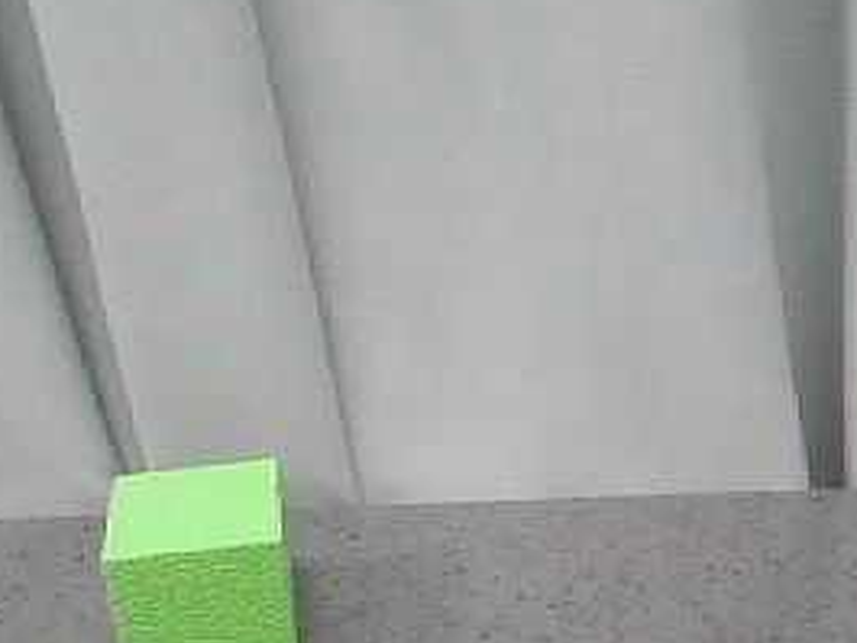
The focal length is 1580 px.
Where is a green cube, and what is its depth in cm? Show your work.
Position in the image: (198, 550)
Edge pixels: (109, 589), (289, 569)
Span in the image = √((289 - 109)² + (589 - 569)²) = 181 px
Actual span ≈ 6.1 cm
Depth = focal length × actual span / span in the image = 1580 × 6.1 / 181 = 53.2 cm
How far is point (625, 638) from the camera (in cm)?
59.6
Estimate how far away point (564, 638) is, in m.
0.598
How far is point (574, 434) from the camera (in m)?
0.683
